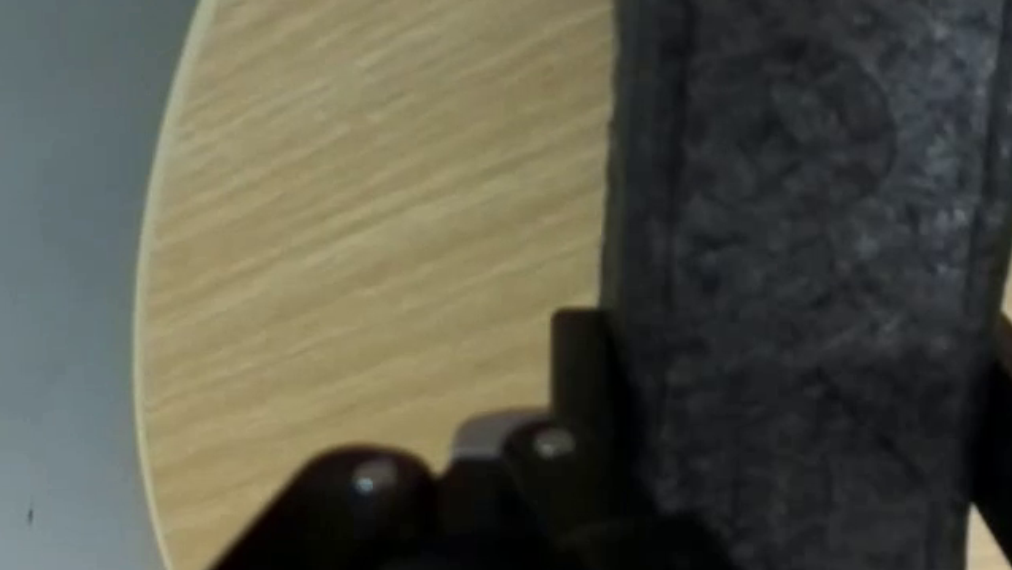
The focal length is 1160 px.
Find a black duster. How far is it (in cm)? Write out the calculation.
Pixel: (828, 151)
Edges: (606, 218), (1010, 239)
Apparent span = sqrt((1010 - 606)**2 + (239 - 218)**2) = 405 px
True span ~ 5.0 cm
Distance from the camera = focal length * true span / apparent span = 1160 * 5.0 / 405 = 14.3 cm
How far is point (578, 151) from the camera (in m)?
0.21
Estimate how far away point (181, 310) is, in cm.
23.7
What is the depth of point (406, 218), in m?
0.22
